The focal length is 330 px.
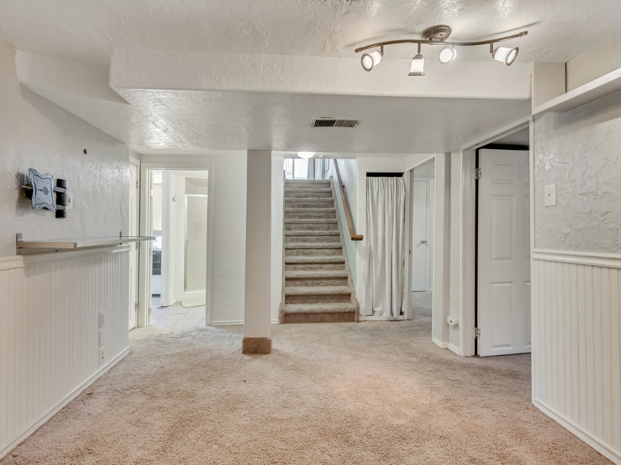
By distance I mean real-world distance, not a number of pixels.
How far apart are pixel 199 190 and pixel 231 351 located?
3.12 m

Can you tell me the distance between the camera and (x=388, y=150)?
3032 mm

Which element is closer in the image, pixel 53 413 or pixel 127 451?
pixel 127 451

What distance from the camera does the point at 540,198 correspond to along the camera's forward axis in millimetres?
2051

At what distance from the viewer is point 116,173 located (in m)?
2.75

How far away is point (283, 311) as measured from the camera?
155 inches

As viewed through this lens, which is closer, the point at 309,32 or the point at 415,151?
the point at 309,32

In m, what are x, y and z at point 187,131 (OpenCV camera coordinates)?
(-0.92, -0.76, 2.43)

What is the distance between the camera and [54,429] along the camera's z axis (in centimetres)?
180

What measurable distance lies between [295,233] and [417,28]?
12.1 ft

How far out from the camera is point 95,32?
1547mm

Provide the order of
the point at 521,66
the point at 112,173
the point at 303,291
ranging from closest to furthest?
the point at 521,66 → the point at 112,173 → the point at 303,291

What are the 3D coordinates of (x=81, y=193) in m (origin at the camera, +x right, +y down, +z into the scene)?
(-1.60, -0.27, 2.26)

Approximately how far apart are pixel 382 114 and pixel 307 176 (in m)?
5.77

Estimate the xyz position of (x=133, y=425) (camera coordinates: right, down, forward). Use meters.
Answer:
(-1.00, 1.09, 1.83)

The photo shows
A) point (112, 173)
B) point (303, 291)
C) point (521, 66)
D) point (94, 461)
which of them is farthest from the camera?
point (303, 291)

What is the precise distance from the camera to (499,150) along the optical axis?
2942 millimetres

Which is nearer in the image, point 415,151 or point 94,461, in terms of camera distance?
point 94,461

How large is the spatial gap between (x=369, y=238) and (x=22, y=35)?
142 inches

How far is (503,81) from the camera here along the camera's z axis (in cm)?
190

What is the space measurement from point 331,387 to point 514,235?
2.10 m

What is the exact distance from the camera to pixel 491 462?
157 cm

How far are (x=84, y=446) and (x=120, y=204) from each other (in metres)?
1.84
